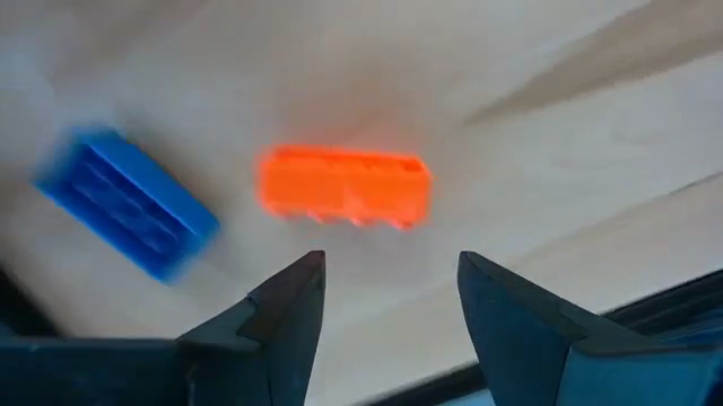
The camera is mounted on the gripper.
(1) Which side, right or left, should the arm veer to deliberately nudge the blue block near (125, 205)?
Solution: left
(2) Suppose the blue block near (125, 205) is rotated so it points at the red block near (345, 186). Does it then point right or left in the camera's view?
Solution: right
